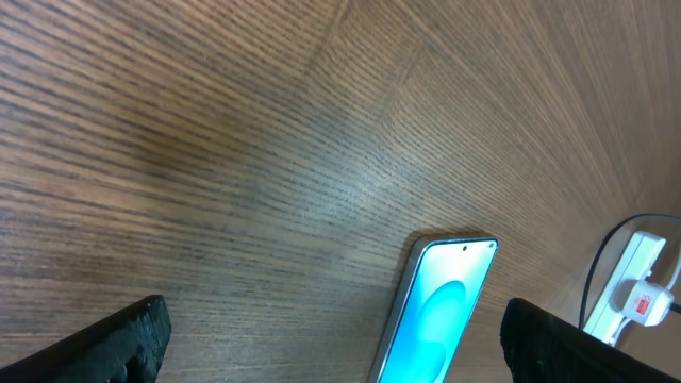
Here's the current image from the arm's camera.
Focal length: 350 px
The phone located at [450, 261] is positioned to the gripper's right.
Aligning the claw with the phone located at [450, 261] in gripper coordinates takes 2.3 inches to the right and 1.7 inches down.
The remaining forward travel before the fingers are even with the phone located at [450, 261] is 3.1 inches.
